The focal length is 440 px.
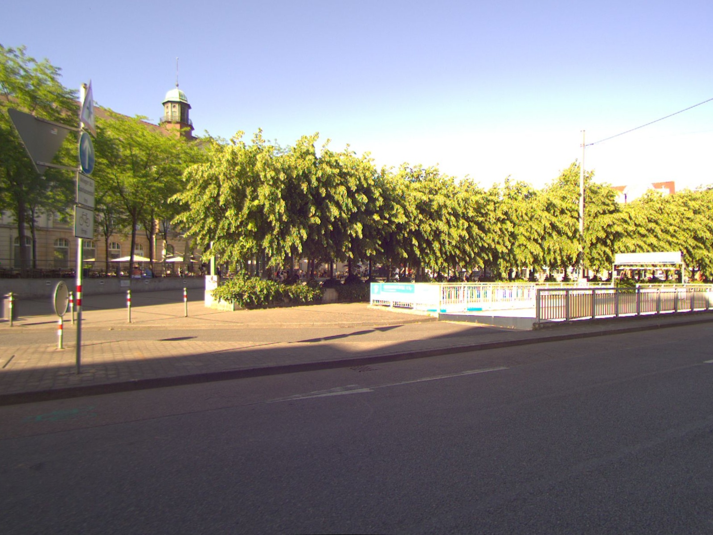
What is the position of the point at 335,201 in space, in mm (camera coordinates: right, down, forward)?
(-1011, -2959, 20518)

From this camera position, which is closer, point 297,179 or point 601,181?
point 297,179

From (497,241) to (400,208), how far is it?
8.06 m

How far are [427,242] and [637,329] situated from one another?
1404 cm

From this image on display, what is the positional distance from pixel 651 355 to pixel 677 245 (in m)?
29.9

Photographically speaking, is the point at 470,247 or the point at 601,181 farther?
the point at 601,181

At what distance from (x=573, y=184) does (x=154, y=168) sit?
33263 millimetres

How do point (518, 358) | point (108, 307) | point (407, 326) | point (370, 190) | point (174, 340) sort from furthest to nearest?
point (370, 190)
point (108, 307)
point (407, 326)
point (174, 340)
point (518, 358)

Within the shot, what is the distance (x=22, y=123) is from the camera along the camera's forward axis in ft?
18.6

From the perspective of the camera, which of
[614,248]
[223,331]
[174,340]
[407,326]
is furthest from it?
[614,248]

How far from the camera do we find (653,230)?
31360mm

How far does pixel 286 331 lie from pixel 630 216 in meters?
29.1

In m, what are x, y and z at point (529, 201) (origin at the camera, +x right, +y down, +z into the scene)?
(11.49, -4.21, 29.48)

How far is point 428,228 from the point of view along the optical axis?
81.8 ft

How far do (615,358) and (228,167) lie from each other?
14.5m

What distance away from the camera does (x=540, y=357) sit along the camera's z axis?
26.6ft

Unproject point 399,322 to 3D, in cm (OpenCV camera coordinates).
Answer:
(130, 161, 1345)

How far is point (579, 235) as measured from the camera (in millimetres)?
29832

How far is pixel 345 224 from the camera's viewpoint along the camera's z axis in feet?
67.1

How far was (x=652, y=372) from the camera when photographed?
6.72 meters

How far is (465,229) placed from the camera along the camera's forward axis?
26.7 m

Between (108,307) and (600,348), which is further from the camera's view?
(108,307)

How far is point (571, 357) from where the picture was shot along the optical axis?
26.4 feet
